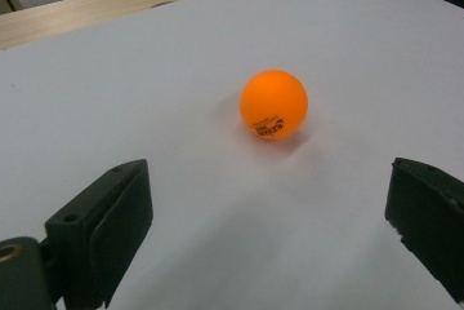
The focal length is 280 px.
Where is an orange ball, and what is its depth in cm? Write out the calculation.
Pixel: (273, 105)
Edges: (257, 136), (289, 74)
Apparent span = sqrt((289 - 257)^2 + (136 - 74)^2) = 70 px
Real span: about 3.8 cm
Depth = focal length * real span / apparent span = 280 * 3.8 / 70 = 15.2 cm
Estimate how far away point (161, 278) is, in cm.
12.4
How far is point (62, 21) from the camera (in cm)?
27.4
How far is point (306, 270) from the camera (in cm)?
13.0
